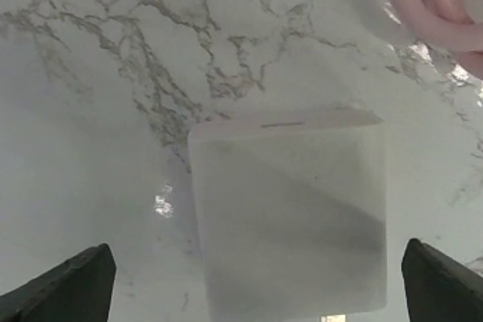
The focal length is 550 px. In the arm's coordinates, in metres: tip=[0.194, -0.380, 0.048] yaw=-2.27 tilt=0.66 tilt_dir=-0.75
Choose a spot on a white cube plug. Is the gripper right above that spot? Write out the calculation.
White cube plug: pixel (292, 213)
Going straight down, the gripper lands at: (256, 253)
Offset right in the image ≈ 0.010 m
Offset up in the image ≈ 0.012 m
Image right, in the arm's axes = (cos(yaw), sin(yaw)) = (cos(-2.27), sin(-2.27)) = (-0.644, -0.765)
Image up, in the arm's axes = (-sin(yaw), cos(yaw)) = (0.765, -0.644)
Move = offset right * image right + offset up * image up = 0.010 * (-0.644, -0.765) + 0.012 * (0.765, -0.644) = (0.003, -0.015) m
Target = tip + move = (0.194, -0.380) + (0.003, -0.015) = (0.197, -0.395) m
Distance to move = sqrt(0.003^2 + (-0.015)^2) = 0.015 m
Lined up (within 0.02 m)? 0.015 < 0.02, so yes
